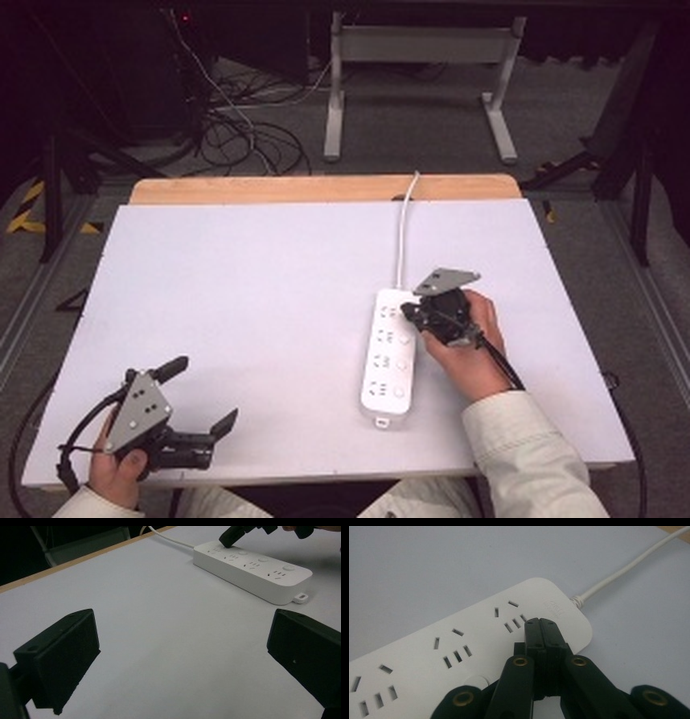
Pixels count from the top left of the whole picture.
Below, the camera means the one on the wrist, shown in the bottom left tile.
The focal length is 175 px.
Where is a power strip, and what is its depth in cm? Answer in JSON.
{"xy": [253, 570], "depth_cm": 26.1}
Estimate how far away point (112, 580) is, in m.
0.352
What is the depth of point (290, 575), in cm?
24.1
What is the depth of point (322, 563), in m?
0.319
